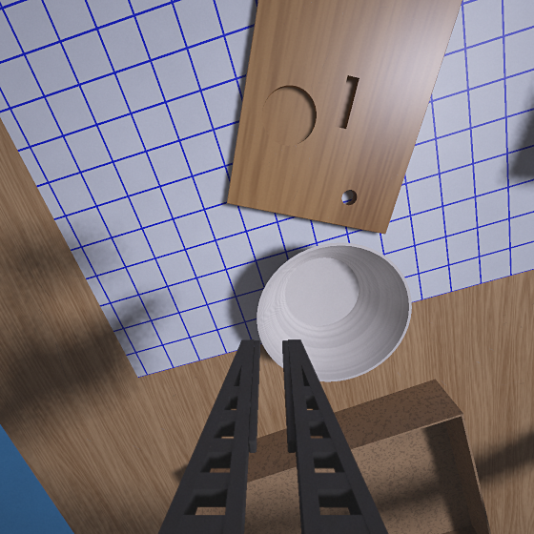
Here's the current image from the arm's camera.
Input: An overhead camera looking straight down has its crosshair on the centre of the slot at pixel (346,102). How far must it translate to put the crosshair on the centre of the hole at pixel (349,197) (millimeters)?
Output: 61
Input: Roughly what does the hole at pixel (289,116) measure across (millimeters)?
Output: 36
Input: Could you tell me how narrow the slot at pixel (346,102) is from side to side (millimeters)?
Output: 8
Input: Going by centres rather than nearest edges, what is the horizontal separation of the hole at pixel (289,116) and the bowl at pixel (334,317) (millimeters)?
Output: 134
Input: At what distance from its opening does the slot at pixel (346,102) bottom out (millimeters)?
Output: 7
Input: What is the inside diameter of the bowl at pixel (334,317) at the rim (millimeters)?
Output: 104
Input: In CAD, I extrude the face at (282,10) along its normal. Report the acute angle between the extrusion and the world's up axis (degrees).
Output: 0
